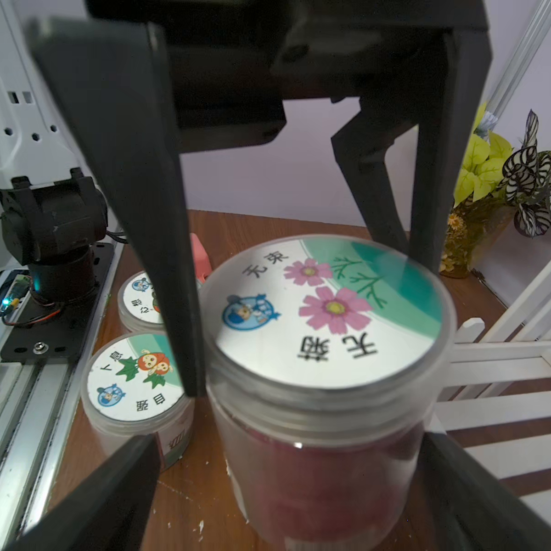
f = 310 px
Q: Robot, how far forward along the approach axis is the pink-flower lid at (x=328, y=305) from your fingertips? Use inches. Use a full sentence.
A: The fingertips would come level with the pink-flower lid at (x=328, y=305) after a forward move of 0.9 in.
Q: How far must the arm move sideways so the gripper is aligned with the pink-flower lid at (x=328, y=305)? Use inches. Use a full sentence.
A: The lateral move that lines the hand up with the pink-flower lid at (x=328, y=305) is 0.4 in right.
